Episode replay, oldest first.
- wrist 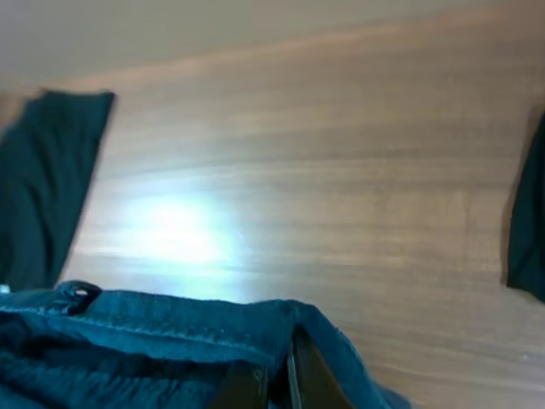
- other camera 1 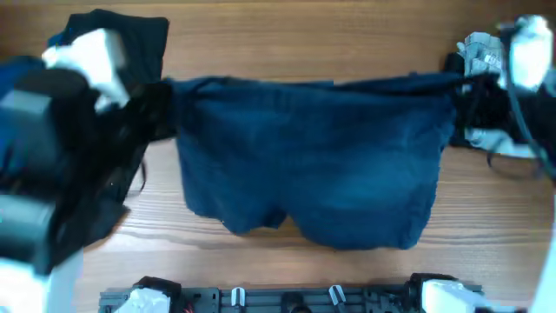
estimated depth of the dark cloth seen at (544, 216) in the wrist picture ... 401 mm.
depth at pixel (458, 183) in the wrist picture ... 465 mm.
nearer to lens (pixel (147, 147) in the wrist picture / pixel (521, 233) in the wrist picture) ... Pixel (521, 233) in the wrist picture.
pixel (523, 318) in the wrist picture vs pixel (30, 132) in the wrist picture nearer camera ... Pixel (523, 318) in the wrist picture.
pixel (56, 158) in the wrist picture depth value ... 729 mm.
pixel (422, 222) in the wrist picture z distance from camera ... 466 mm.
